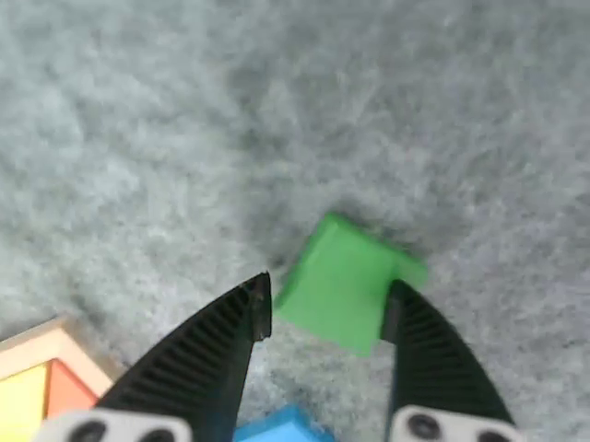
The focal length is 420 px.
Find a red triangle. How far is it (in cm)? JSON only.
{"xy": [68, 395], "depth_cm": 14.8}
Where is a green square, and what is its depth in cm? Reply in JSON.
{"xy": [333, 296], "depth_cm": 12.2}
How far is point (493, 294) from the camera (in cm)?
12.6
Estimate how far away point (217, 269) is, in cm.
12.7
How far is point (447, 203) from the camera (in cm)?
11.2
